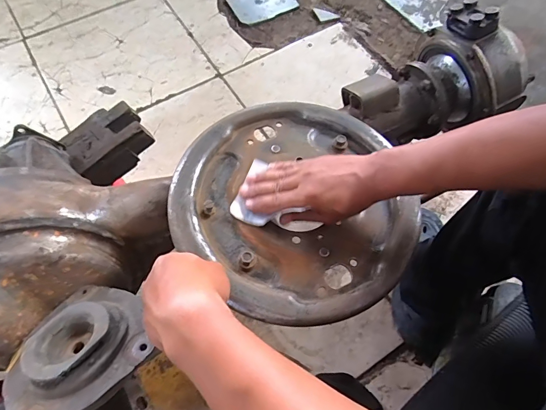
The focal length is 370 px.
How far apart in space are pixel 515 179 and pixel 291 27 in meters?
0.887

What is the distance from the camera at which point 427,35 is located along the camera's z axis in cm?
59.4

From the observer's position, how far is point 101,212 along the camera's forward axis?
449mm

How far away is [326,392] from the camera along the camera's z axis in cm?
25.5

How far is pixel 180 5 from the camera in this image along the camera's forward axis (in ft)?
3.644

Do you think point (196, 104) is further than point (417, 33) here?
No

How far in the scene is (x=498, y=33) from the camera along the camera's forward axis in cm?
52.8

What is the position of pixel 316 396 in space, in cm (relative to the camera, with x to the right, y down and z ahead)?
(2.9, 12.7, 24.7)

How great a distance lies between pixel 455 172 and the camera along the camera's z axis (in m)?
0.367

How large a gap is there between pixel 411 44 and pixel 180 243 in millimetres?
938

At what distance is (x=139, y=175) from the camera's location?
35.38 inches

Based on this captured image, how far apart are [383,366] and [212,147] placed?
0.525 m

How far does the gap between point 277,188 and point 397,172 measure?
0.137 meters

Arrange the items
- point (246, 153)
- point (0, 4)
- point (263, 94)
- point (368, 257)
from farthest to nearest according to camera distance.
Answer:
1. point (0, 4)
2. point (263, 94)
3. point (246, 153)
4. point (368, 257)

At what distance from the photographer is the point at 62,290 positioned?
1.413 ft

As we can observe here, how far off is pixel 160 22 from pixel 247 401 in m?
1.099

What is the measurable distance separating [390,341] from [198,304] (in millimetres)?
564

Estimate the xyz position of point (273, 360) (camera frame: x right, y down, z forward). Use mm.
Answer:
(0, 109, 263)

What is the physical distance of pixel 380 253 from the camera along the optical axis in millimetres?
429

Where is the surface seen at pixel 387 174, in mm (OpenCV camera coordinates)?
(121, -32, 390)

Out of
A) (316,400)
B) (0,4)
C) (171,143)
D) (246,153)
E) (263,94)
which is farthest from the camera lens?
(0,4)

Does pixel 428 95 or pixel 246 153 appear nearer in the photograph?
pixel 246 153

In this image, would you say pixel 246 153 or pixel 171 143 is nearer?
pixel 246 153
